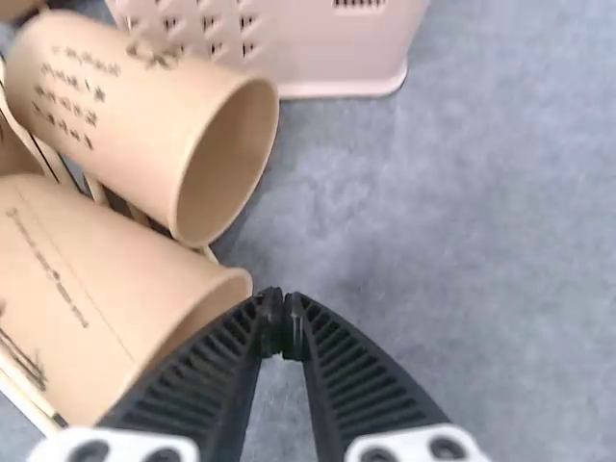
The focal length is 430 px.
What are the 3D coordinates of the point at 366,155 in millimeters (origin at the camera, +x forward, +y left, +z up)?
(226, -25, 40)

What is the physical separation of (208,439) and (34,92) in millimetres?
148

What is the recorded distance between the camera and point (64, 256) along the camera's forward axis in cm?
13.1

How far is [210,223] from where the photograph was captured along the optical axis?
0.625ft

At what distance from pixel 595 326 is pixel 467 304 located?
0.205 ft

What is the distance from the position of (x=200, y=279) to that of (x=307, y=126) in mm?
123

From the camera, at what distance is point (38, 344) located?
12.3 centimetres

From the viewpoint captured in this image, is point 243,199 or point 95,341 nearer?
point 95,341

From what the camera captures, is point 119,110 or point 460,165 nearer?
point 119,110

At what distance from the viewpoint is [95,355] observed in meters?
0.118

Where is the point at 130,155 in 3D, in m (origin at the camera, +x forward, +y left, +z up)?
(0.150, 0.065, 0.026)

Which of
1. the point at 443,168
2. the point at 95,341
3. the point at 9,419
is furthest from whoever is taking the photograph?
the point at 443,168

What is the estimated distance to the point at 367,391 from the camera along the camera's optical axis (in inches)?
3.59

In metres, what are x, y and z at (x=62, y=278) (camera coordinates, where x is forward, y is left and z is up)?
(0.127, 0.074, -0.014)

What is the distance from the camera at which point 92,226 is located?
141mm

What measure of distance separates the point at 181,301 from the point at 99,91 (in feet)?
0.271

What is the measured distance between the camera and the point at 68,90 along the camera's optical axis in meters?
0.155

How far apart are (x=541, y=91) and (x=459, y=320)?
143 millimetres

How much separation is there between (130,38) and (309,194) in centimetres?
10.1

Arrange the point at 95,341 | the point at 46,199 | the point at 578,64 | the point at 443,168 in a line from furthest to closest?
the point at 578,64, the point at 443,168, the point at 46,199, the point at 95,341

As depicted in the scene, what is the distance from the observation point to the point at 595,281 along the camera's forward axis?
0.214m

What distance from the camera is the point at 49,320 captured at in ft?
0.403

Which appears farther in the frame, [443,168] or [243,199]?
[443,168]
